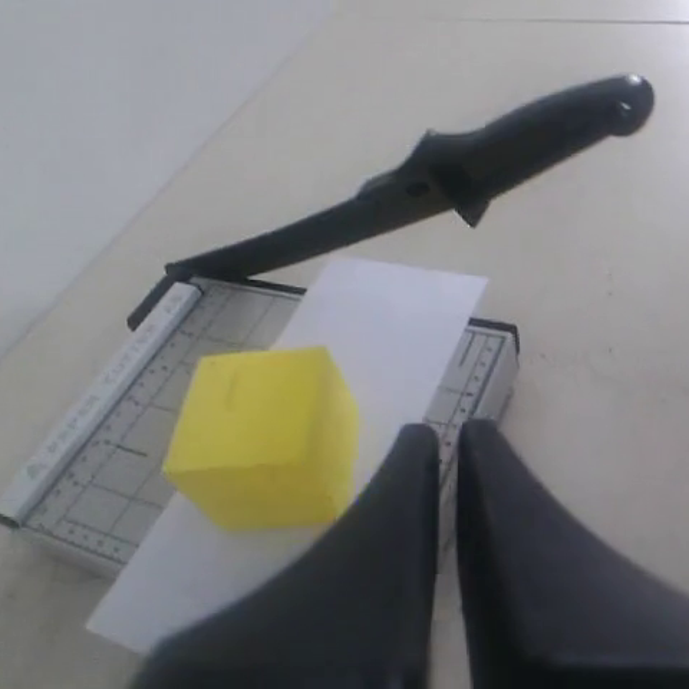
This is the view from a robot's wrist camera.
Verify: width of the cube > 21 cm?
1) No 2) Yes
1)

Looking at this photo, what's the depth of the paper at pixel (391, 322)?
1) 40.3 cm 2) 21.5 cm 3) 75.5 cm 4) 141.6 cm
1)

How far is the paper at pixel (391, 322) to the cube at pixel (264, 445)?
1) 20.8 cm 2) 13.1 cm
2)

